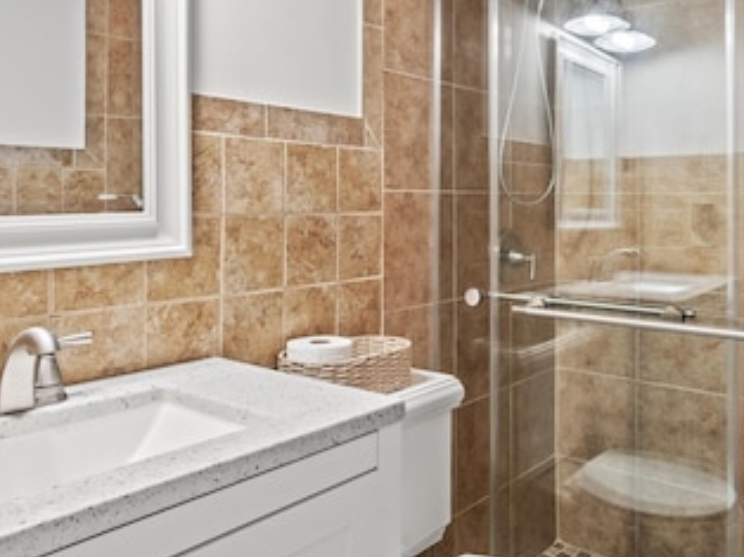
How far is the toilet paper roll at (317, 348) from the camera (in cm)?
160.7
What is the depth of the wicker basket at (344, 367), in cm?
160.9
